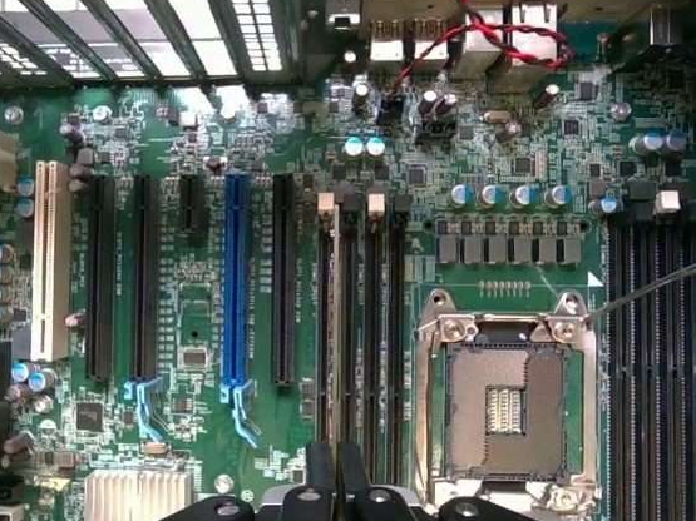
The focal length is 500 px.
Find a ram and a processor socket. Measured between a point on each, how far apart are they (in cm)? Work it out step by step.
Ram: pixel (340, 327), depth: about 21.5 cm
Processor socket: pixel (504, 401), depth: about 21.1 cm
Offset in the image plane: about 7.7 cm
Depth offset = 21.5 - 21.1 = 0.4 cm
Total distance = sqrt(offset in the image plane^2 + depth offset^2) = sqrt(7.7^2 + 0.4^2) = 7.7 cm
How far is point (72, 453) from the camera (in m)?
0.22
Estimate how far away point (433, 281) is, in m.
0.21
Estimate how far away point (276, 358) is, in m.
0.21
